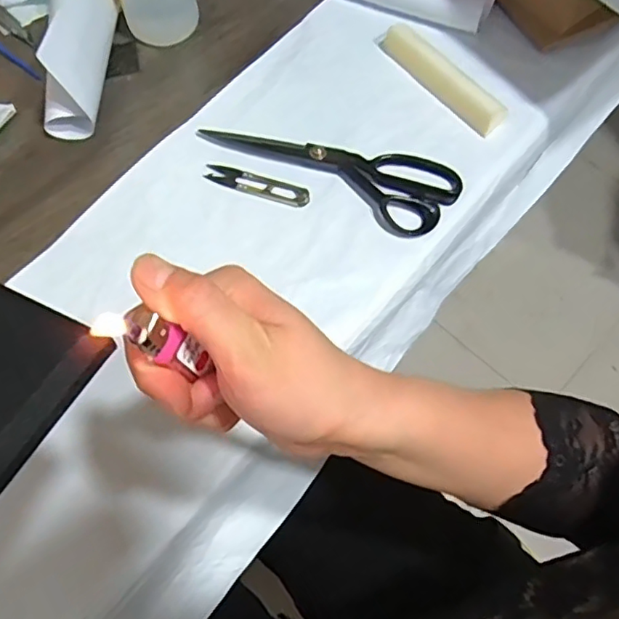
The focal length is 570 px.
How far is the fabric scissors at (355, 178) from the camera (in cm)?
54.2
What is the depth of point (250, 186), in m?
0.53
